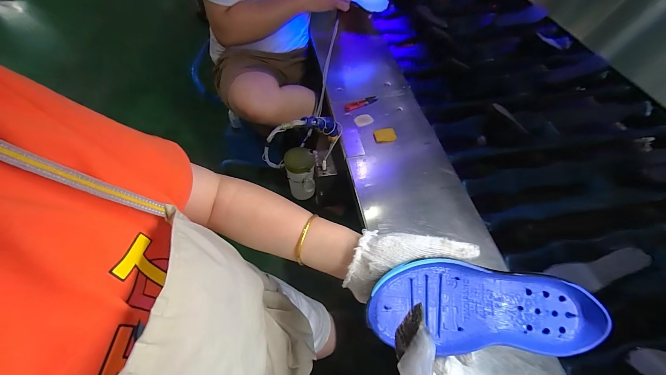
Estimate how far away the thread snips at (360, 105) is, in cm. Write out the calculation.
Edges: (344, 109), (376, 97)
True span ~ 9.2 cm
Span in the image = sqrt((376 - 344)**2 + (109 - 97)**2) = 34 px
Focal length ~ 280 px
Distance = focal length * true span / span in the image = 280 * 9.2 / 34 = 75.8 cm
